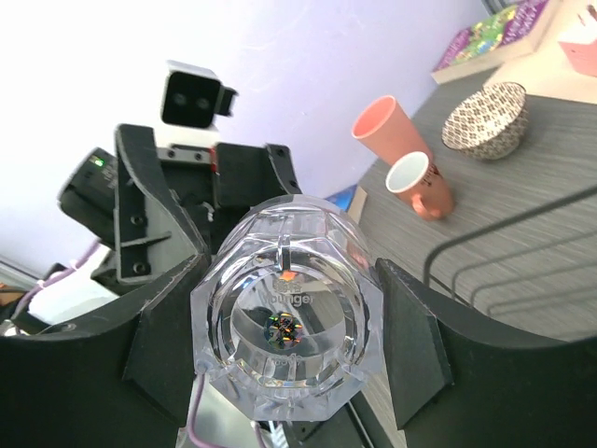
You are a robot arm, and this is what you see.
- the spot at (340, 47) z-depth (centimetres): 70.3
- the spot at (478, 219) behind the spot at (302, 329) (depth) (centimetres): 34.4
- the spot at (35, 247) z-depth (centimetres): 68.4
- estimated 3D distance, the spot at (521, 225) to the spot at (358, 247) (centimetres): 36.1
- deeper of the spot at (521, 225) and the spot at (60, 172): spot at (60, 172)
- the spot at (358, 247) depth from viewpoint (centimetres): 14.7
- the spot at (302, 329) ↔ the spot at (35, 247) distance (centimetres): 74.7
